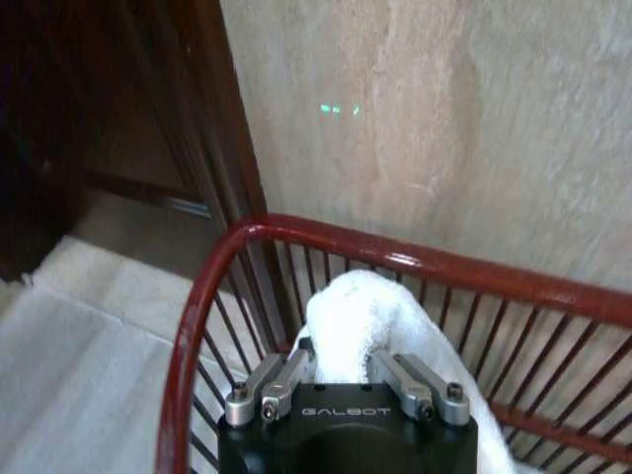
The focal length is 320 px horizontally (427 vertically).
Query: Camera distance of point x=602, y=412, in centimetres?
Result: 28.7 centimeters
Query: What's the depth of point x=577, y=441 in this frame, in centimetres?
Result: 30.9 centimeters
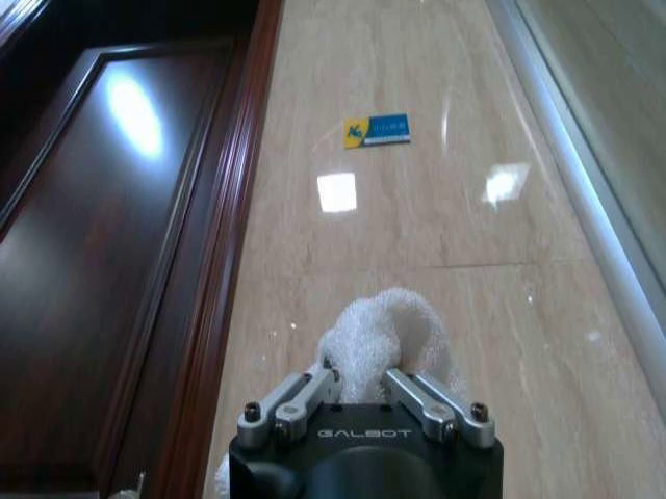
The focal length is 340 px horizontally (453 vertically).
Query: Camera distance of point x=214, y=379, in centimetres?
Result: 45.0 centimeters
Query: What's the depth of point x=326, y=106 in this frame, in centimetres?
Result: 69.3 centimeters
